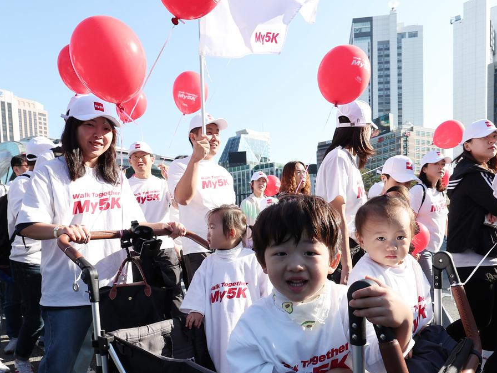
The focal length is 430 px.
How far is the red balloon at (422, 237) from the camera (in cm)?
299.6
